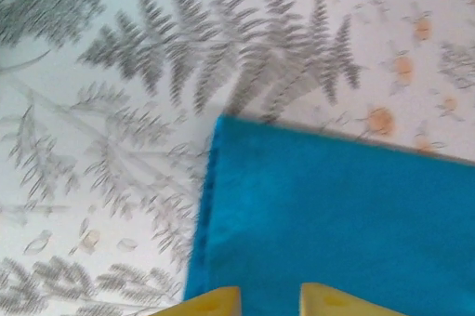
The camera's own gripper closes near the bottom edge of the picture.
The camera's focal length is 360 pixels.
> Quick one: lateral offset from the jaws to the blue fabric @ (448, 243)?
Options: 11.2 centimetres right | 11.2 centimetres left
11.2 centimetres right
> What's the approach distance from the fingertips to the blue fabric @ (448, 243)?
Options: 6.9 centimetres | 4.3 centimetres | 18.0 centimetres | 11.2 centimetres
11.2 centimetres
